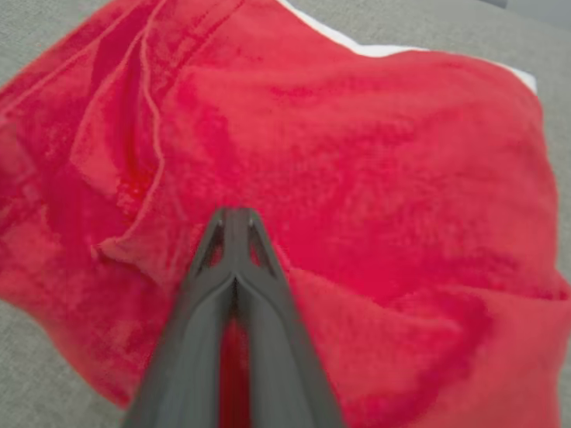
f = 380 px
[request] Depth comparison between point x=257, y=8 and point x=174, y=112: which is farther?
[reply] I'd go with point x=257, y=8.
[request] What's the distance from my viewpoint to point x=287, y=44?
[reply] The depth is 14.1 cm.
[request] Does point x=282, y=84 sit beyond the 8 cm mark from the camera? Yes or no?
[reply] Yes
